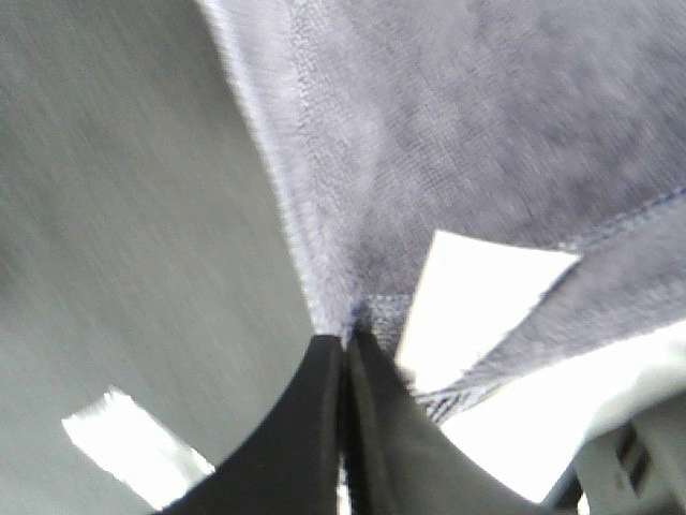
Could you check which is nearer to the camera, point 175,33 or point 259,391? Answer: Point 175,33
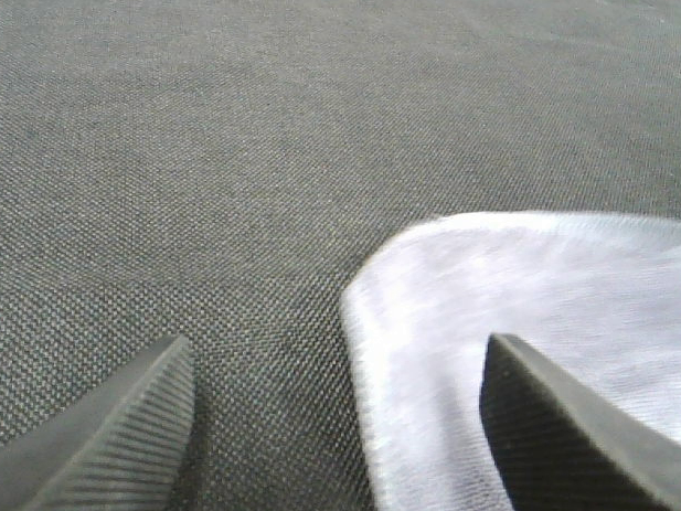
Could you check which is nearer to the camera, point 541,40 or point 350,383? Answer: Point 350,383
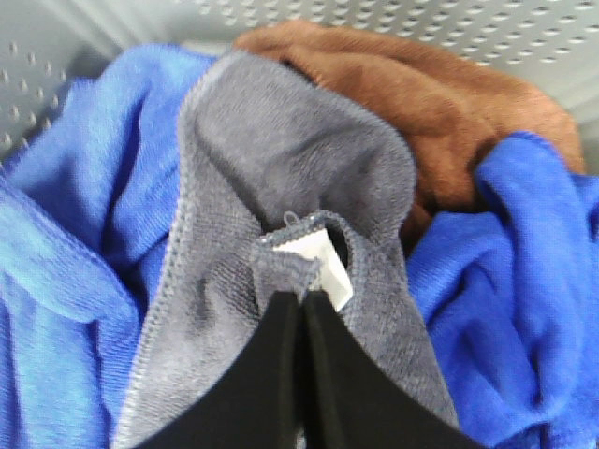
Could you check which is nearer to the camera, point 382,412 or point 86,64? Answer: Point 382,412
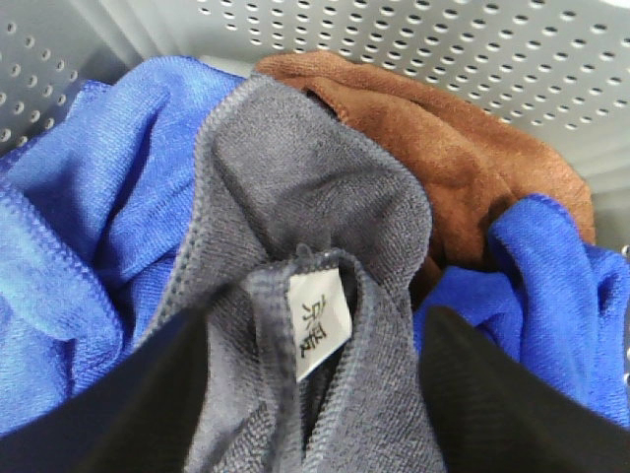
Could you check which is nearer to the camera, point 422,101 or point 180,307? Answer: Point 180,307
